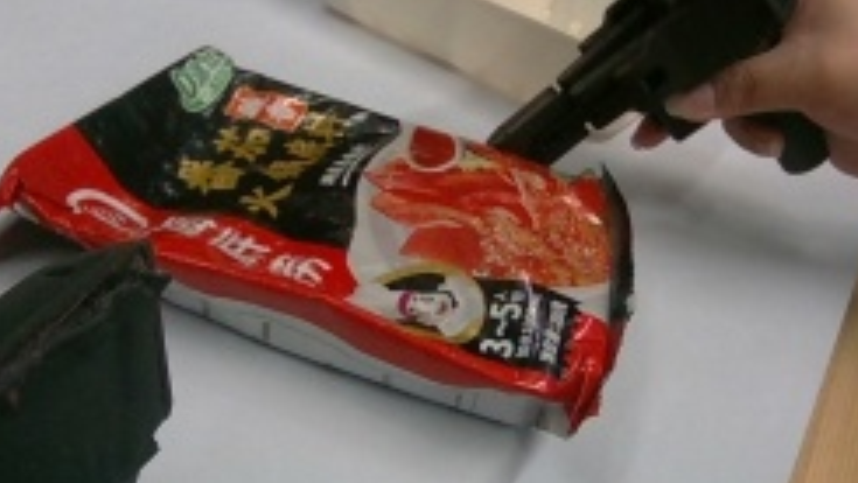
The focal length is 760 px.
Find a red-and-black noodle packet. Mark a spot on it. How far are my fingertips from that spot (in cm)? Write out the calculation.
Where the fingertips would meet: at (523, 299), depth ≈ 11.4 cm
Red-and-black noodle packet: at (390, 246), depth ≈ 25.2 cm
Forward = object depth - fingertip depth = 25.2 - 11.4 = 13.8 cm
Right of the fingertips ≈ -3.2 cm
Down from the fingertips ≈ -0.8 cm
Distance = sqrt(forward^2 + right^2 + down^2) = sqrt(13.8^2 + (-3.2)^2 + (-0.8)^2) = 14.2 cm
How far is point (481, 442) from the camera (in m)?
0.230
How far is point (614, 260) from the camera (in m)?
0.262
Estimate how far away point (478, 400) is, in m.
0.224
